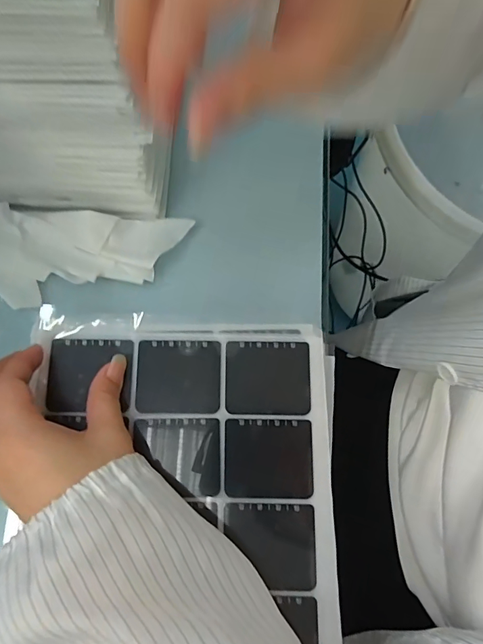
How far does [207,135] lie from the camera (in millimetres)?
180

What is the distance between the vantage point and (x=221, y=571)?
18.6 cm

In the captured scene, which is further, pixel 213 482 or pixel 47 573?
pixel 213 482

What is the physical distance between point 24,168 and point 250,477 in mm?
263

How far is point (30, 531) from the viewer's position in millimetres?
177

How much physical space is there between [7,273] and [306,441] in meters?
0.26

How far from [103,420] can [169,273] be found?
14.3 cm

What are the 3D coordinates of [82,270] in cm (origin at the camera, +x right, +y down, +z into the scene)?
(-12.4, -3.6, 32.4)

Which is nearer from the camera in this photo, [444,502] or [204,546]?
[204,546]

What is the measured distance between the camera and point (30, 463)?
0.19 m

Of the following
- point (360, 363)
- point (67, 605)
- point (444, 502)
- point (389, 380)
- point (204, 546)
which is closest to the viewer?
point (67, 605)

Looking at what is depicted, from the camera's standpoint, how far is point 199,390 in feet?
0.89

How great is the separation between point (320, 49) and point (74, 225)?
8.57 inches

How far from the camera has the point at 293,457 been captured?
258 mm

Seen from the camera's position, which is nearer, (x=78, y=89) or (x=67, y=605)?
(x=67, y=605)

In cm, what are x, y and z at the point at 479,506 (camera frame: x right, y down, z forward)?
(14.1, 11.2, 24.4)

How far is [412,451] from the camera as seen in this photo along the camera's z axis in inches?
12.91

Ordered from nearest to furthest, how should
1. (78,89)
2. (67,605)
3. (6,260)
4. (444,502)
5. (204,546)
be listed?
(67,605)
(204,546)
(78,89)
(444,502)
(6,260)

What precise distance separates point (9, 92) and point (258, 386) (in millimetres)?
223

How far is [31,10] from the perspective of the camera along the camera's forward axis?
8.04 inches

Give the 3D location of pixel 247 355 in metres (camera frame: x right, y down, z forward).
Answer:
(0.003, 0.025, 0.280)

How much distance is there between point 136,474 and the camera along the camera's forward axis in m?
0.20

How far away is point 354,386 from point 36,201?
31.0cm
